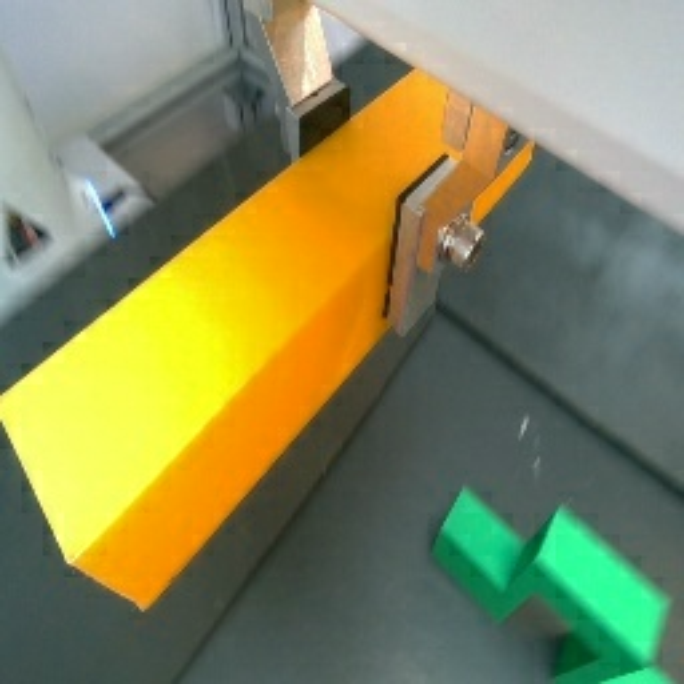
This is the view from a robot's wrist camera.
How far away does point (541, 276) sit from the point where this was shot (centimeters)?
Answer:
46.1 cm
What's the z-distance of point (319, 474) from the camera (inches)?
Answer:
13.9 in
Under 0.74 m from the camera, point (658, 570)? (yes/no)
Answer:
Yes
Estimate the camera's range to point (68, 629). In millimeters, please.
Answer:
247 mm
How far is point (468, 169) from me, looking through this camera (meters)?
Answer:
0.116 m
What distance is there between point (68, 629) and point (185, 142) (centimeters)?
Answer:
48.6 cm
